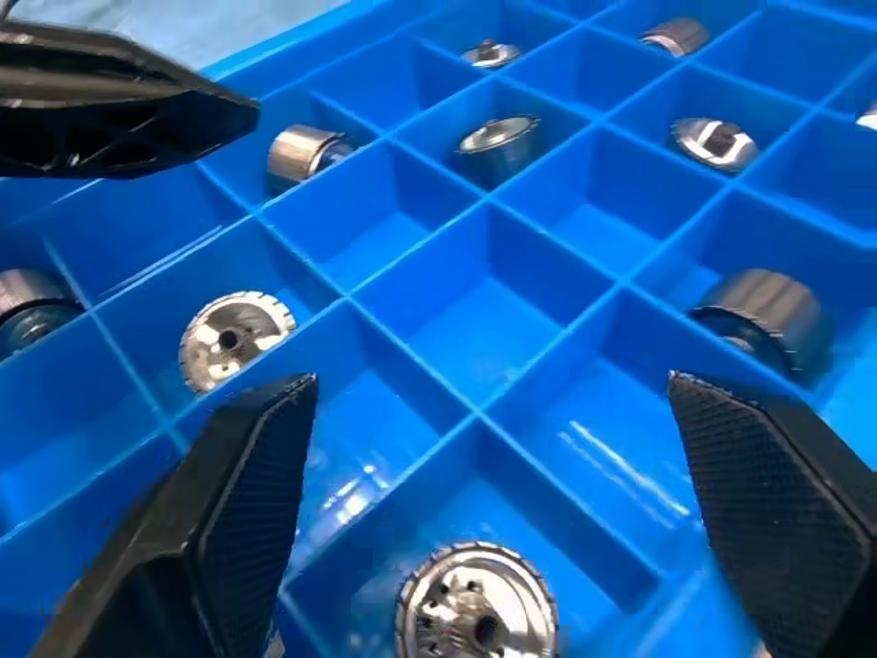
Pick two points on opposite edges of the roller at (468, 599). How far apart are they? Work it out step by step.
Real size ≈ 3.6 cm
Edge pixels: (398, 599), (552, 599)
Size in the image = 552 - 398 = 154 px
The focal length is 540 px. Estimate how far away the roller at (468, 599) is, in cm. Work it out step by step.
Distance = focal length * real size / size in the image = 540 * 3.6 / 154 = 12.6 cm
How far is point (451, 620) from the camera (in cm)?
12.3
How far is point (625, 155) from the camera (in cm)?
20.0
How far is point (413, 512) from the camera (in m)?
0.141
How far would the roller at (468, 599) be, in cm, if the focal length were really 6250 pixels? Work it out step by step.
Distance = focal length * real size / size in the image = 6250 * 3.6 / 154 = 146.1 cm
